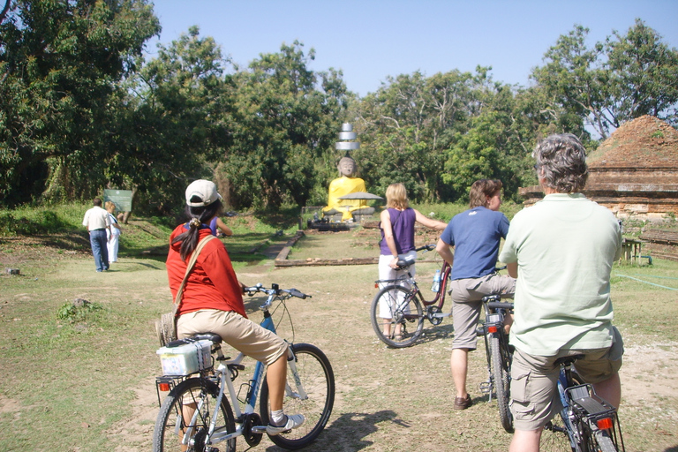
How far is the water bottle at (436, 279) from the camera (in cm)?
677.0
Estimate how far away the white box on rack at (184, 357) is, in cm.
288.9
